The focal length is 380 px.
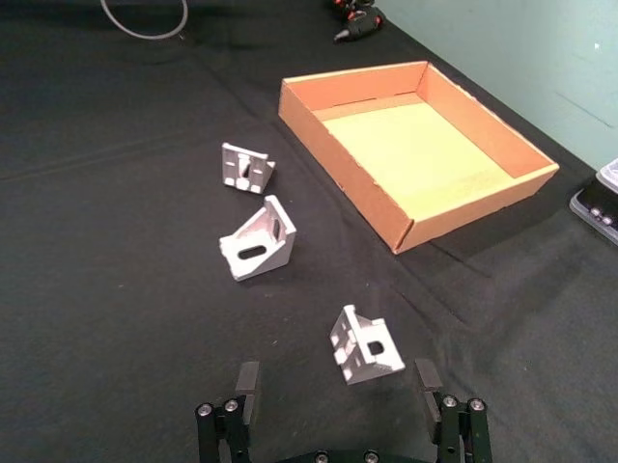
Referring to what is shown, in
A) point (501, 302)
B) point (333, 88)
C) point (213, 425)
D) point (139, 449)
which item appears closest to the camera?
point (213, 425)

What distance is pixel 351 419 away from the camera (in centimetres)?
22.5

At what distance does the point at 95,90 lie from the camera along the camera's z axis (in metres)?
0.369

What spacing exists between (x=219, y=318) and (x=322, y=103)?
268mm

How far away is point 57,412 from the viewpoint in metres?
0.200

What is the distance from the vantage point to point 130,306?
24.2 centimetres

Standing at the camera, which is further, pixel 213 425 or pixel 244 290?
pixel 244 290

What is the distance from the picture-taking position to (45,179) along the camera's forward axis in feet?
0.955

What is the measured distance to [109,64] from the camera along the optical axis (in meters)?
0.401

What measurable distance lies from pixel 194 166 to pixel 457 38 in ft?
2.518

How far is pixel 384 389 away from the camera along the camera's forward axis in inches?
9.44

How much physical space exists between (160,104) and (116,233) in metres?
0.163

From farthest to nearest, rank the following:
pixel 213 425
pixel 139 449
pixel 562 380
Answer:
pixel 562 380
pixel 139 449
pixel 213 425

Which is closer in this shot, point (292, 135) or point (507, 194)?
point (507, 194)

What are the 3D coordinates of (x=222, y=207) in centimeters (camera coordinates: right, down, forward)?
(-6.9, -2.0, 30.6)

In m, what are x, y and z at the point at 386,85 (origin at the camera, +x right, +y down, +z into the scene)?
(0.093, -0.175, 0.449)

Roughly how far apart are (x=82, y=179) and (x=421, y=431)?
30.3 centimetres

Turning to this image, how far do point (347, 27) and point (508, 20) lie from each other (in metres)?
0.410

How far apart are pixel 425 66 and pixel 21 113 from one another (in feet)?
1.398

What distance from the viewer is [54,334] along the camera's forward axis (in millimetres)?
223

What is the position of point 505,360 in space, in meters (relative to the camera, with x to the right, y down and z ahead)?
(0.140, 0.091, 0.269)

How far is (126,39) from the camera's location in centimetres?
43.7
